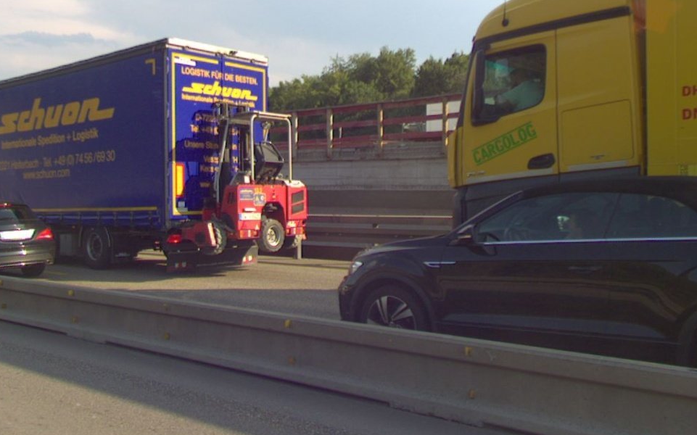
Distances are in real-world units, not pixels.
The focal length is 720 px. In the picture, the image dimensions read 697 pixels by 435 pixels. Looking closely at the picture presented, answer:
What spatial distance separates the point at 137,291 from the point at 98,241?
324 cm

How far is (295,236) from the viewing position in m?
13.0

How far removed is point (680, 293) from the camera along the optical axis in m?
4.81

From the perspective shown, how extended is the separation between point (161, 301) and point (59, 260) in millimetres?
3130

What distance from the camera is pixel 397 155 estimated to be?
20122mm

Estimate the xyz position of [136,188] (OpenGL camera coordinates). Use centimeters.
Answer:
(-383, 51, -1269)

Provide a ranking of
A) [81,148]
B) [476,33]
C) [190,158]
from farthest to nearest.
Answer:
[81,148] → [190,158] → [476,33]

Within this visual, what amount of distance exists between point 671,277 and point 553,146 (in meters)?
3.35

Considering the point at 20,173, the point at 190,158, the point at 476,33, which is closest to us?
the point at 476,33

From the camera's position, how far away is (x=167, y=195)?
480 inches

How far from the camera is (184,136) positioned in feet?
40.7

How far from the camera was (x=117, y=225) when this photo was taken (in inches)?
511

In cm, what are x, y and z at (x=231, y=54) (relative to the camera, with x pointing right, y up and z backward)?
(-222, 296, -1327)

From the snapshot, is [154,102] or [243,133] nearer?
[154,102]

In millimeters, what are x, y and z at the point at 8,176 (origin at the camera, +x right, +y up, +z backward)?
(-7592, 880, -15437)

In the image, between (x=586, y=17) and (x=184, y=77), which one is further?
(x=184, y=77)

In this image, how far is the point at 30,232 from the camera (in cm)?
1121

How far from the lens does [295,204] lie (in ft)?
42.3

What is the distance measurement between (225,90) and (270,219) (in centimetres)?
244

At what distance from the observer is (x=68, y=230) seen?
14.6 metres

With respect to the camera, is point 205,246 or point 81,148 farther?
point 81,148

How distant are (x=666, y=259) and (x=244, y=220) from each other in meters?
8.13

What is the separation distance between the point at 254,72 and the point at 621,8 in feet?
25.9
